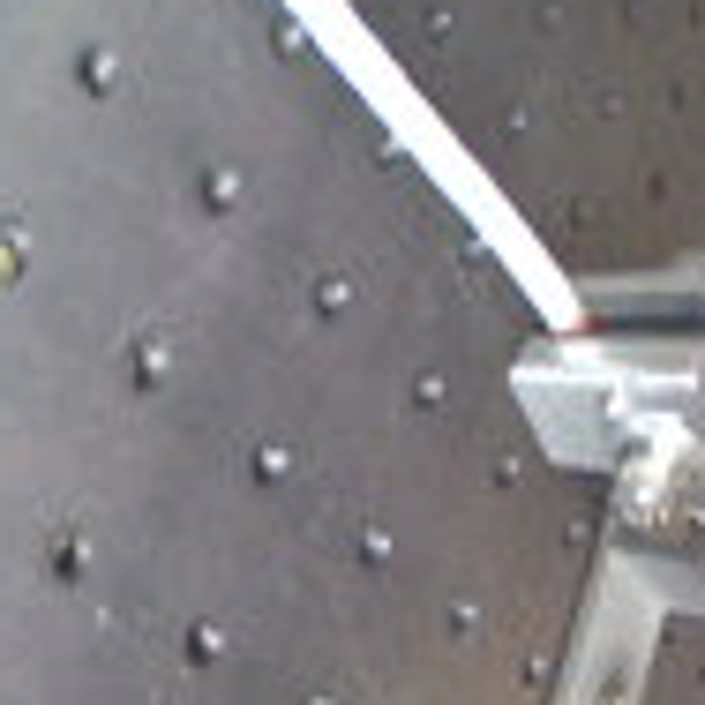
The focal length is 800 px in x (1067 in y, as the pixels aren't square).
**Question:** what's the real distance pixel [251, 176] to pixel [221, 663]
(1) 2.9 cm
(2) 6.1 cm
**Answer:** (2)

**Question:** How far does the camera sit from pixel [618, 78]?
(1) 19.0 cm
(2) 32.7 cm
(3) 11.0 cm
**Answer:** (1)

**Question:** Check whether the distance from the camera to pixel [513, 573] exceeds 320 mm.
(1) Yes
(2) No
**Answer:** (2)

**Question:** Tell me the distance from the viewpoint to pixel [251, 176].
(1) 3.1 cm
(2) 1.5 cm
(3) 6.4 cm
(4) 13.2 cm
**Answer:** (4)

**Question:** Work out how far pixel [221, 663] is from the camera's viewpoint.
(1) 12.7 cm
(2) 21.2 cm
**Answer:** (1)

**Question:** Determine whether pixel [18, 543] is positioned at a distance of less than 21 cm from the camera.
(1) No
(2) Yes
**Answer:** (2)

